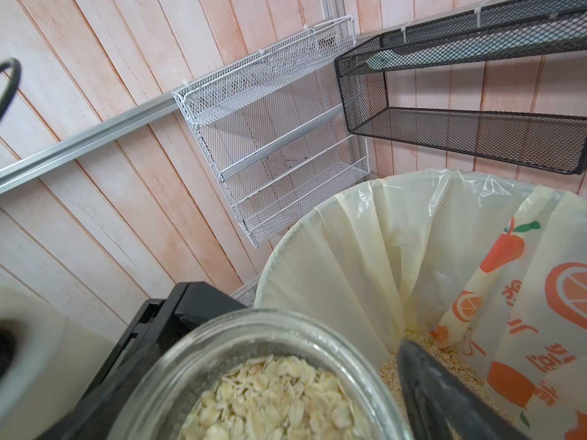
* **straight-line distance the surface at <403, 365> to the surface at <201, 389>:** 78 mm
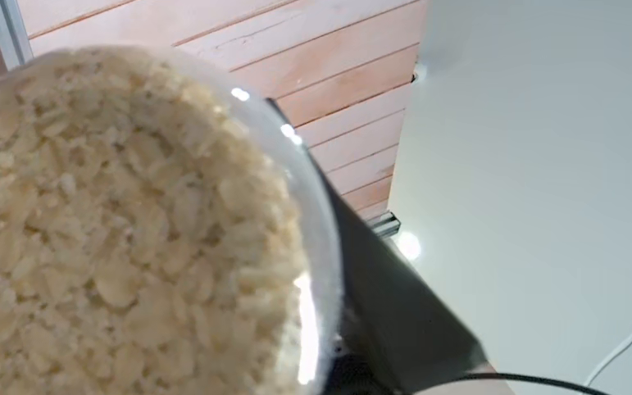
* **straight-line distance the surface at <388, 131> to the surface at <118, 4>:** 562 mm
